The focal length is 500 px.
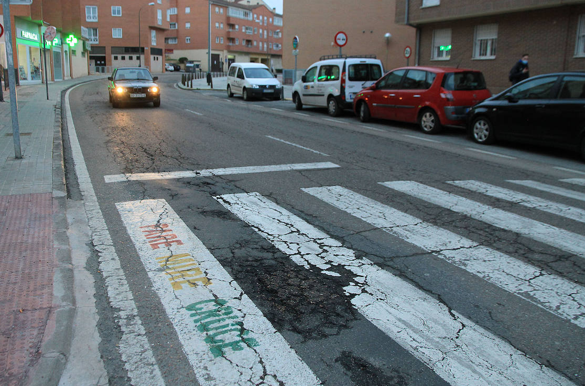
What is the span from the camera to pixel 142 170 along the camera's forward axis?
312 inches

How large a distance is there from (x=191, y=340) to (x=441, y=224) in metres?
3.33

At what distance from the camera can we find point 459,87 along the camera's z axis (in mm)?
12756

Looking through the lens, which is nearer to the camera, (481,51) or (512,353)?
(512,353)

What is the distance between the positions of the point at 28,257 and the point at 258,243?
6.69 ft

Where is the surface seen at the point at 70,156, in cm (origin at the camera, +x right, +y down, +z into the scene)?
(-407, -68, 906)

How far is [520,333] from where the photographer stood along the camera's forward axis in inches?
134

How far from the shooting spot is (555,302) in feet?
12.6

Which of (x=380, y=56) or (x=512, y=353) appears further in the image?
(x=380, y=56)

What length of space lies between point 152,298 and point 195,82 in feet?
135

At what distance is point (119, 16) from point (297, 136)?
68.8 m

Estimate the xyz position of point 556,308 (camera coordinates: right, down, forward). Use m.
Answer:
(1.90, 0.82, 3.75)

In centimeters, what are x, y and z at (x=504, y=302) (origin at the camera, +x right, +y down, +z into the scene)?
(155, 80, 382)

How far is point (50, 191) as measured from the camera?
6.28 meters

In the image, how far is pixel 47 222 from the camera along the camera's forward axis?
516cm

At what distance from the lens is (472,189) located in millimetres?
7121

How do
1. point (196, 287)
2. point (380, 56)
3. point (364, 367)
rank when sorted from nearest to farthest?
point (364, 367), point (196, 287), point (380, 56)

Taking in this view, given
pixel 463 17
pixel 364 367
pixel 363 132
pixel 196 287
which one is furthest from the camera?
pixel 463 17

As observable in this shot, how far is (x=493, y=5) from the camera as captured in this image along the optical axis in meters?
19.5

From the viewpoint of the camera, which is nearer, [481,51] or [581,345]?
[581,345]

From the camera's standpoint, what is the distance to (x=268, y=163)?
335 inches

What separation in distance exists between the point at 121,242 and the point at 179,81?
42958 mm

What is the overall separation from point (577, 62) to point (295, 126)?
1088 centimetres
